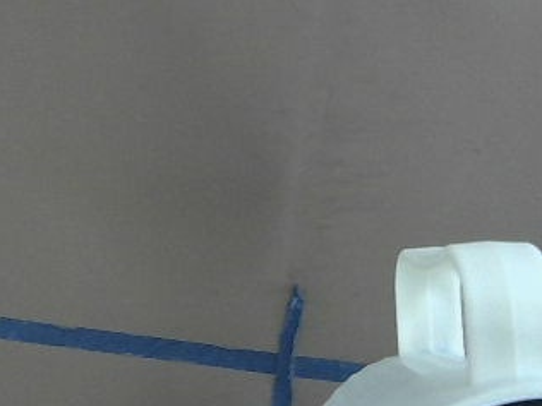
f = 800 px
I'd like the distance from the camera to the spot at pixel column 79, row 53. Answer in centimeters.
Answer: 36.3 centimeters.
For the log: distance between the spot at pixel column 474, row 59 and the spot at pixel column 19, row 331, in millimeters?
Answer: 243 millimeters.
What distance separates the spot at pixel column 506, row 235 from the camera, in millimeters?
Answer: 370 millimeters.
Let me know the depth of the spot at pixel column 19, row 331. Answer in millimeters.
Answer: 364 millimeters.
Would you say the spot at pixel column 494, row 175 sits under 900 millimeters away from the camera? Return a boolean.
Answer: True
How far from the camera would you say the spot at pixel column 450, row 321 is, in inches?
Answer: 7.3 inches.
